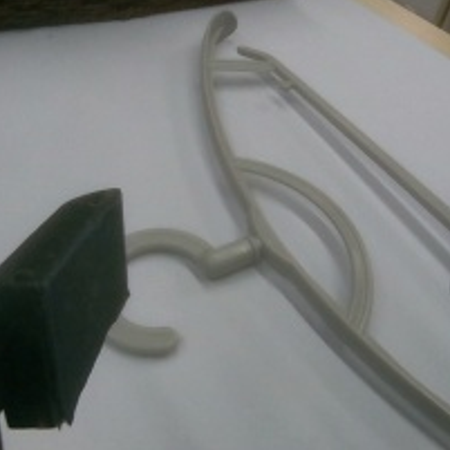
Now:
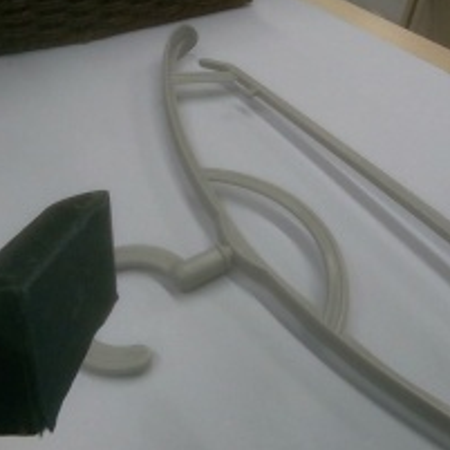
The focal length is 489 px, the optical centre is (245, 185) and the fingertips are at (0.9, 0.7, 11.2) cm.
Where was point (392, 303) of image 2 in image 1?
[414, 307]
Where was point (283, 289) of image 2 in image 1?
[308, 285]
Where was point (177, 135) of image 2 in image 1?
[213, 122]
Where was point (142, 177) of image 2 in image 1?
[175, 162]
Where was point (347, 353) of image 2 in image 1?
[367, 353]
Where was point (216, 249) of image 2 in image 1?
[245, 240]
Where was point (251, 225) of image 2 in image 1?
[281, 218]
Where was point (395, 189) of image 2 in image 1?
[421, 192]
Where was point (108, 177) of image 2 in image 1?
[142, 160]
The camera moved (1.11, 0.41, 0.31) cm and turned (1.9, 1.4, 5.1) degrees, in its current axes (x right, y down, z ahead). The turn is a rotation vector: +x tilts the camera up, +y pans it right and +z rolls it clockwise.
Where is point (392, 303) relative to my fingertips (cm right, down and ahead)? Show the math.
Same point in image 1: (414, 307)
Lens distortion: small
With the camera's turn undone = (414, 307) rotated by (-1.9, -1.4, -5.1) degrees = (413, 308)
Disparity in x = 413 - 392 = 21 px
Pixels from centre = 413 - 245 = 168 px
Depth = (focal length * move right - pixels from centre * move ahead) / disparity = (489 * 1.11 - 168 * 0.31) / 21 = (542.79 - 52.08) / 21 = 490.71 / 21 = 23.4 cm
Right of the camera = (x - centre x) * depth / focal length = (392 - 245) * 23.4 / 489 = 7.0 cm
Down from the camera = (y - centre y) * depth / focal length = (303 - 185) * 23.4 / 489 = 5.6 cm
From the fingertips = (right, down, depth) - fingertips = (7.0, 5.6, 23.4) - (0.9, 0.7, 11.2) = (6.1, 4.9, 12.2) cm
Between the fingers? no
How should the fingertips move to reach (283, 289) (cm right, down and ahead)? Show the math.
Same point in image 1: (308, 285)
Lens distortion: small
With the camera's turn undone = (308, 285) rotated by (-1.9, -1.4, -5.1) degrees = (306, 296)
Disparity in x = 306 - 283 = 23 px
Pixels from centre = 306 - 245 = 61 px
Depth = (focal length * move right - pixels from centre * move ahead) / disparity = (489 * 1.11 - 61 * 0.31) / 23 = (542.79 - 18.91) / 23 = 523.88 / 23 = 22.8 cm
Right of the camera = (x - centre x) * depth / focal length = (283 - 245) * 22.8 / 489 = 1.8 cm
Down from the camera = (y - centre y) * depth / focal length = (289 - 185) * 22.8 / 489 = 4.8 cm
From the fingertips = (right, down, depth) - fingertips = (1.8, 4.8, 22.8) - (0.9, 0.7, 11.2) = (0.9, 4.1, 11.6) cm
Between the fingers? no
